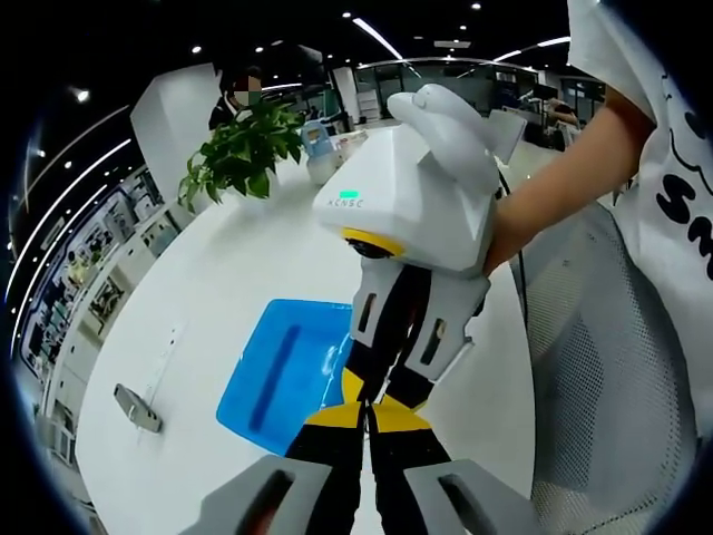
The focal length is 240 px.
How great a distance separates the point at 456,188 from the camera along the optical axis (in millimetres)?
87

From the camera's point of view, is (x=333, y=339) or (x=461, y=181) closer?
(x=461, y=181)

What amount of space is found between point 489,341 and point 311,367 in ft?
0.713

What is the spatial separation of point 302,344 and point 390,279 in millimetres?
197

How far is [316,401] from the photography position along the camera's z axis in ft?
0.784

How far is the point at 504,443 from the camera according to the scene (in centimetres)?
16.5

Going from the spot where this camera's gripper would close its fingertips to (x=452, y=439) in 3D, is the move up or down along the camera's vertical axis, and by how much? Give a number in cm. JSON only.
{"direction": "down", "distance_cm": 9.2}

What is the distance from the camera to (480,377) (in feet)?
0.724

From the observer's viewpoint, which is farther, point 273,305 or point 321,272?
point 321,272

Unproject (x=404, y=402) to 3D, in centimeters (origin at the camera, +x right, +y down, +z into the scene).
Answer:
(2.3, 7.3, 13.2)

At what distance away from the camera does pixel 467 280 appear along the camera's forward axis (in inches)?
4.59

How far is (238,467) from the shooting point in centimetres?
18.8

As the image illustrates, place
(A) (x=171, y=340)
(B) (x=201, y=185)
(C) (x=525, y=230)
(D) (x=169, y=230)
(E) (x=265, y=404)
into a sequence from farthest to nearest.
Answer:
(D) (x=169, y=230) > (B) (x=201, y=185) > (A) (x=171, y=340) > (E) (x=265, y=404) > (C) (x=525, y=230)

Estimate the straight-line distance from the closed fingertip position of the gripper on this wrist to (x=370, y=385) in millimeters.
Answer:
37

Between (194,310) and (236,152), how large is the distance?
375 mm

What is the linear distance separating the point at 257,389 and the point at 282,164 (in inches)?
45.14

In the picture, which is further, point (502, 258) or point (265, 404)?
point (265, 404)

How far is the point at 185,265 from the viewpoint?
0.560 m

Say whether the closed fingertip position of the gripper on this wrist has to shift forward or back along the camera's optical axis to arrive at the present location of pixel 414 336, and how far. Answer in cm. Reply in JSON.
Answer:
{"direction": "forward", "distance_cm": 1.9}

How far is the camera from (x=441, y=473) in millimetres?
46

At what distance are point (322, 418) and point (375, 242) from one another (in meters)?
0.074

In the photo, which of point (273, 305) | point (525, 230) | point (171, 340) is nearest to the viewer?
point (525, 230)

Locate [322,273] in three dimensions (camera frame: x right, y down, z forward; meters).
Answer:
(-0.076, -0.021, 0.389)

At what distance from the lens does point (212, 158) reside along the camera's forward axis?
17.41 inches

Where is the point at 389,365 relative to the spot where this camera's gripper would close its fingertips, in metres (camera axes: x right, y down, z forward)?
(0.011, -0.003, 0.043)

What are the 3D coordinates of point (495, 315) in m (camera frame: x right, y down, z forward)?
(0.162, 0.038, 0.267)

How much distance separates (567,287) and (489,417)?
0.183 meters
